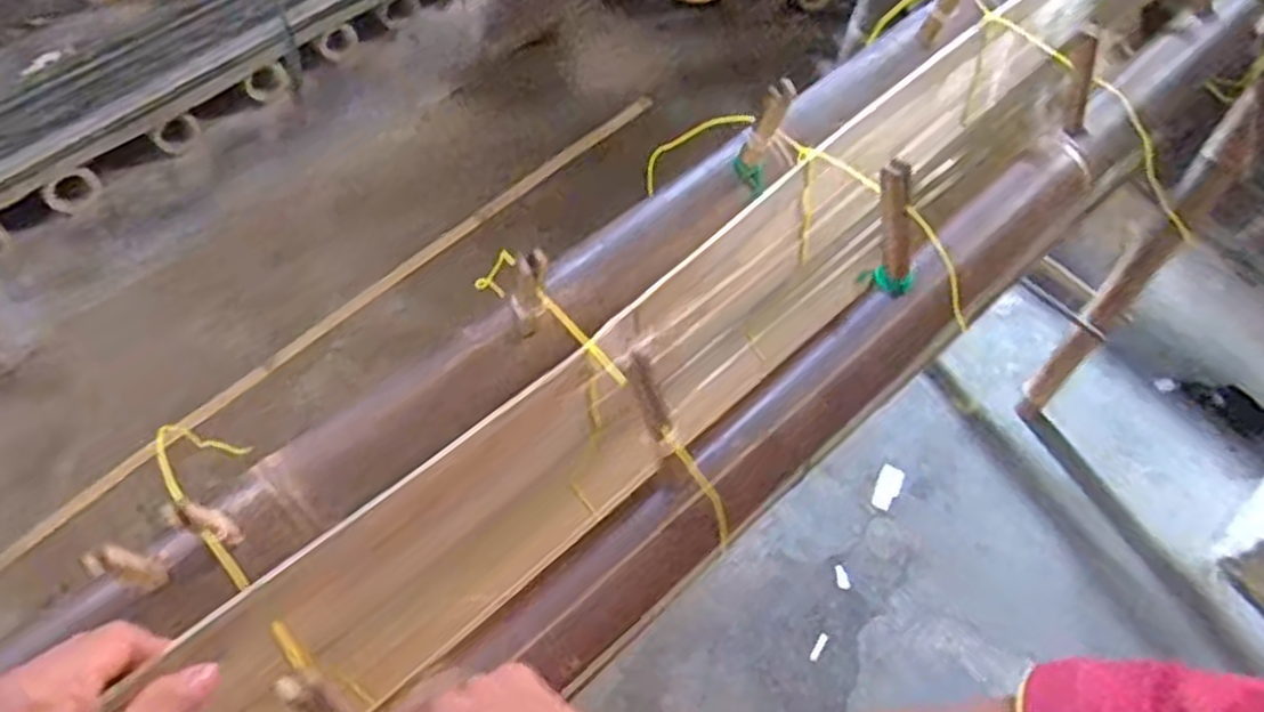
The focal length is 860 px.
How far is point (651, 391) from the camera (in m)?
0.394
